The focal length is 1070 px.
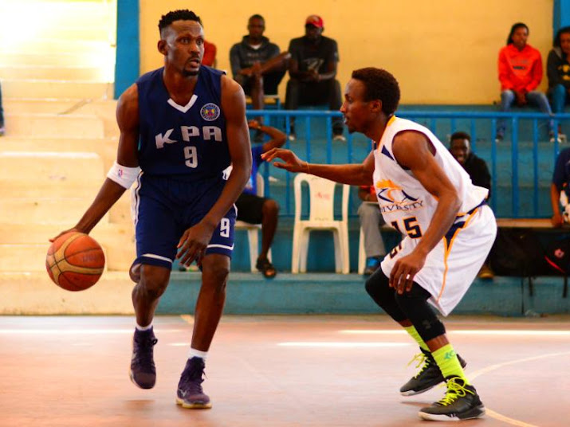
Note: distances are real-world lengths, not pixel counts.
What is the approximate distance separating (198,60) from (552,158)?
7.60 m

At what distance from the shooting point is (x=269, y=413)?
4691mm

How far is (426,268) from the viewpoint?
15.7ft

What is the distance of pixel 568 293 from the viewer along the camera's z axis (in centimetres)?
993

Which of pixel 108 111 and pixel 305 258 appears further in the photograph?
pixel 108 111

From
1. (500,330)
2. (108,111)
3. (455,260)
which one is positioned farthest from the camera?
(108,111)

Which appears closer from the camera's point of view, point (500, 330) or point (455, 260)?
point (455, 260)

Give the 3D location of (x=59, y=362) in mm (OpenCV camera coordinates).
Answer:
(-1344, 885, 6400)

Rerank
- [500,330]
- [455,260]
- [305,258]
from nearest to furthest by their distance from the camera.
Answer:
[455,260]
[500,330]
[305,258]

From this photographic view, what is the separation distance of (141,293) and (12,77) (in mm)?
8715

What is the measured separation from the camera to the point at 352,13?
46.2 feet

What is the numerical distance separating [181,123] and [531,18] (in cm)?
1015

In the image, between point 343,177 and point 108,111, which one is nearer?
point 343,177

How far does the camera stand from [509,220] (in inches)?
400

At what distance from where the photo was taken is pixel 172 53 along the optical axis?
194 inches

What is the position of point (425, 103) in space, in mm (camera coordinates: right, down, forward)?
(1833, -1432, 14037)

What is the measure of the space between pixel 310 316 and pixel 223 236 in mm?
4755

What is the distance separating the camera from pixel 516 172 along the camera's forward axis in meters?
10.8

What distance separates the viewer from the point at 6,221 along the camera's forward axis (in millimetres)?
10433

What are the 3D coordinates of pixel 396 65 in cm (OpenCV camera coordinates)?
(147, -195, 1414)

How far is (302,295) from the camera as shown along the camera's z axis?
9781 millimetres

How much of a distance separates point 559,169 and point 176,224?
20.0 ft

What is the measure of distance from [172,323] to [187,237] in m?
4.14
